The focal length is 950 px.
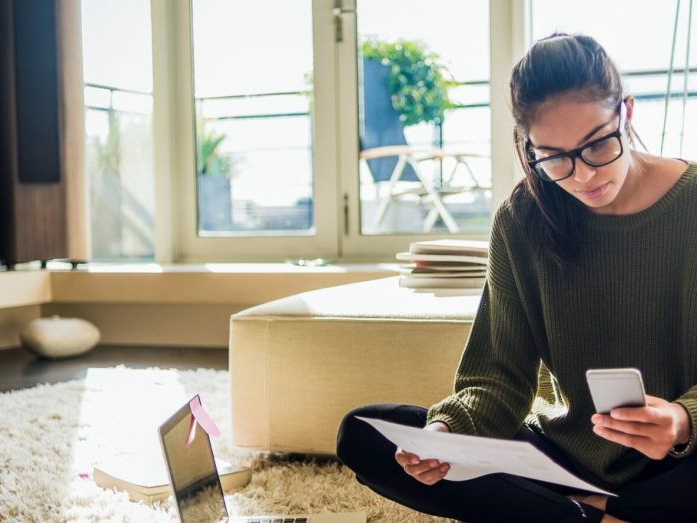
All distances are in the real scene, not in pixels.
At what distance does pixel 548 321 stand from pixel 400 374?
0.59 m

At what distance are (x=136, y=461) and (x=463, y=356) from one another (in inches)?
35.6

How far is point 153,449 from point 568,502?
1203mm

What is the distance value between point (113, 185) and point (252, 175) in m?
0.74

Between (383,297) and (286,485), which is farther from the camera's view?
(383,297)

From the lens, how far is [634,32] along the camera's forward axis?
12.8 ft

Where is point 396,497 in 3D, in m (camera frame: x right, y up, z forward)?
(0.07, -0.34, 1.36)

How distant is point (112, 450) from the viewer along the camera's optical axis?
2.27m

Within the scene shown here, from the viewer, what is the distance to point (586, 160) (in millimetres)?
1221

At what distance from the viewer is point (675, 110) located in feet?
12.9

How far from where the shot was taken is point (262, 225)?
461 cm

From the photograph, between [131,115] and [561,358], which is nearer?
[561,358]

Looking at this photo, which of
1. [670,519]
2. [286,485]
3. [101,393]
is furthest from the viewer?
[101,393]

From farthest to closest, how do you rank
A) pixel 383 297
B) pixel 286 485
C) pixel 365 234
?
pixel 365 234, pixel 383 297, pixel 286 485

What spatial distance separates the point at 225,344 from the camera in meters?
4.26

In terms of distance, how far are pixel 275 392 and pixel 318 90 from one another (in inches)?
101

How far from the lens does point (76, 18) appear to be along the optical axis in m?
4.19

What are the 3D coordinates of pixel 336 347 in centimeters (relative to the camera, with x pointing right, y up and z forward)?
(-2, -18, 197)

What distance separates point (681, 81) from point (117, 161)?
107 inches

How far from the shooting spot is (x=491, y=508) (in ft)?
4.32

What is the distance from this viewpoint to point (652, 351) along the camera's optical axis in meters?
1.32

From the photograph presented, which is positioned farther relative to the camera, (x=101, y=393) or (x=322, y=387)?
(x=101, y=393)

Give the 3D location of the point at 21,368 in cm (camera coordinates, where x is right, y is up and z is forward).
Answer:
(-124, -41, 367)
